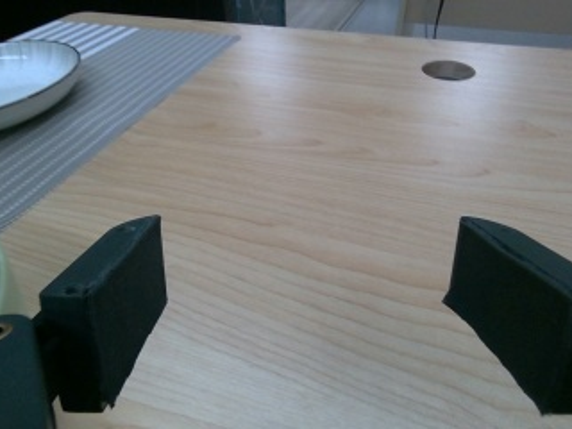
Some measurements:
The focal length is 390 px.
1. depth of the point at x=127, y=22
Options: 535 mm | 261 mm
535 mm
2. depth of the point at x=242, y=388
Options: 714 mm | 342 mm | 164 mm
164 mm
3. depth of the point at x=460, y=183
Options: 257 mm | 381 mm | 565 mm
257 mm
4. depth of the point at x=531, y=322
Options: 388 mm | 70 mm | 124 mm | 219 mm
70 mm
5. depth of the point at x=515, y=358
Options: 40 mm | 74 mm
74 mm
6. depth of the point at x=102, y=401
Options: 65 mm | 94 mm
65 mm
